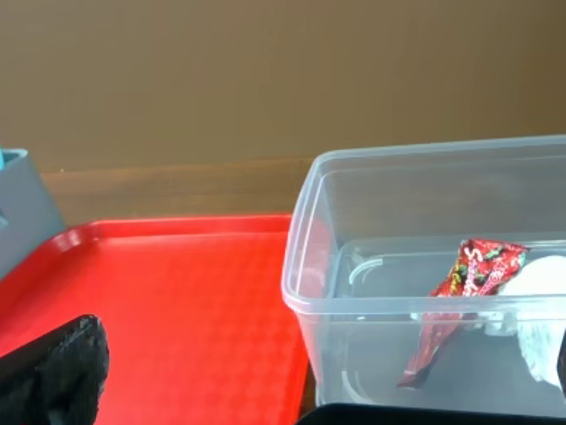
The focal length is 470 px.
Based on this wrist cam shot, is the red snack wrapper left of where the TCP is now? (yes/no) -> no
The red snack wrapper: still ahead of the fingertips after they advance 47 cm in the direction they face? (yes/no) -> no
